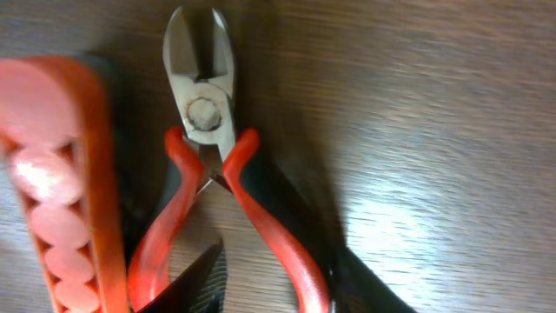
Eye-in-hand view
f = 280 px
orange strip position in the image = 60,191
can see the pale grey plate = false
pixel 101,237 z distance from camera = 71 millimetres
